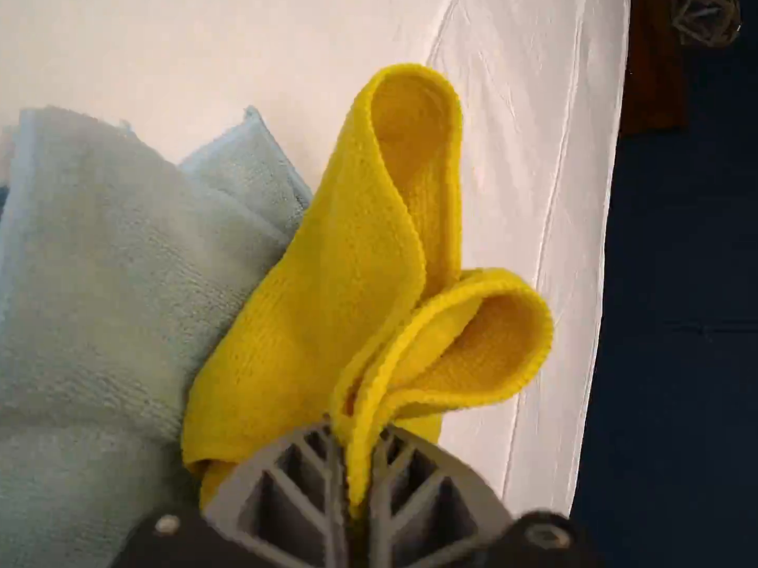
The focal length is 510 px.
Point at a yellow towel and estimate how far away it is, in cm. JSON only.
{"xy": [344, 295], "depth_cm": 12.5}
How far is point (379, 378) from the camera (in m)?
0.11
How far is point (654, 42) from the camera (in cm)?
136.3
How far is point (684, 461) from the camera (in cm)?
112.4
